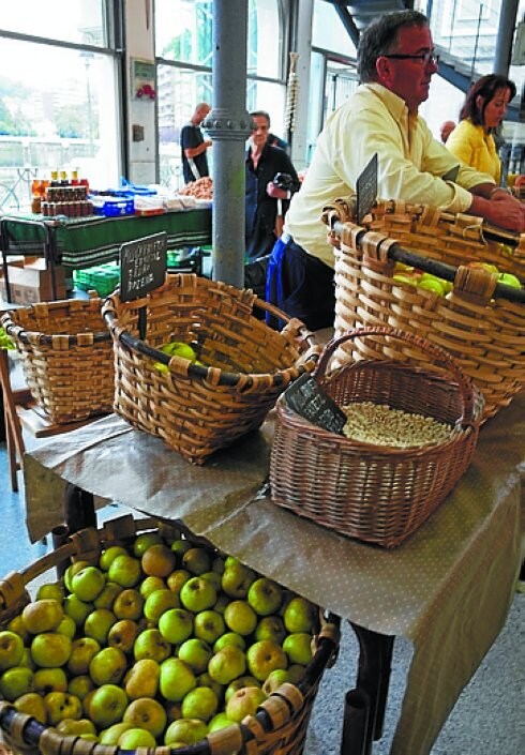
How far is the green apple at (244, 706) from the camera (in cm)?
91.9
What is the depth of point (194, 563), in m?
1.177
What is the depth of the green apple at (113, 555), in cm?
119.8
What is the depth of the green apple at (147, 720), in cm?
93.8
